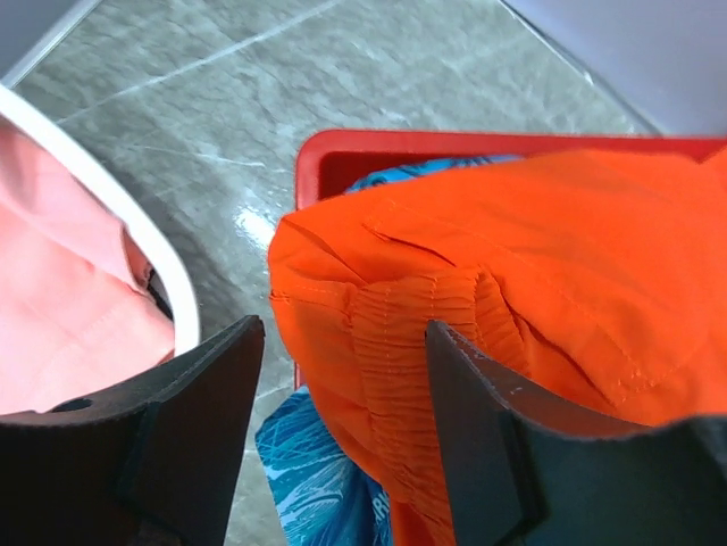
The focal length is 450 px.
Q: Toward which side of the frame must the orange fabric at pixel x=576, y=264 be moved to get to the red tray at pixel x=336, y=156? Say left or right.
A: left
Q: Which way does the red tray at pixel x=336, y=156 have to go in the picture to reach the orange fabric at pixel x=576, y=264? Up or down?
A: down
